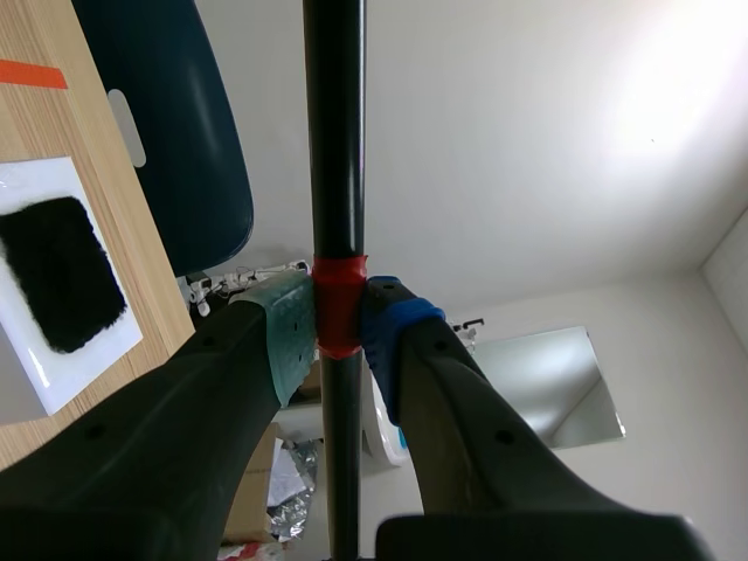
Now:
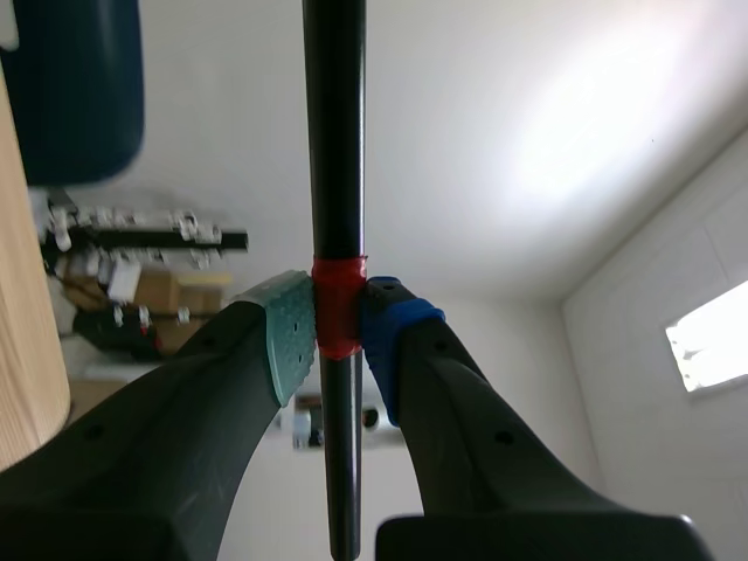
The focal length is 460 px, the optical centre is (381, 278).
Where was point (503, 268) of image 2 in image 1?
[621, 243]
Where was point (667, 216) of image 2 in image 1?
out of view
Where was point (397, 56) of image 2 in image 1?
[461, 65]
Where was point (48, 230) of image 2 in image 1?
[190, 301]
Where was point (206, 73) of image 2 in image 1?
[290, 133]
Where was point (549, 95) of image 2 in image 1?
[631, 52]
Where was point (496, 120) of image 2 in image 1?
[577, 96]
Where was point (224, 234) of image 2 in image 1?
hidden
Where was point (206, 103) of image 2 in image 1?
[295, 160]
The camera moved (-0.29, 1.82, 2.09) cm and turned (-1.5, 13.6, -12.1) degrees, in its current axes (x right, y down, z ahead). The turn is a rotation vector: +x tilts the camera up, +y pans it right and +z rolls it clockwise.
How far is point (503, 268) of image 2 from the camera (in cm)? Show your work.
Same point in image 1: (621, 243)
Lens distortion: small
Without the rotation = (621, 243) rotated by (1.5, -13.6, 12.1) degrees = (499, 270)
Parallax in x = 499 - 503 = -4 px, too small to triangulate
Depth ≈ 246.7 cm
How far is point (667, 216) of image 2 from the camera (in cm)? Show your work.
Same point in image 1: out of view, so can't triangulate
Depth ≈ 199.1 cm
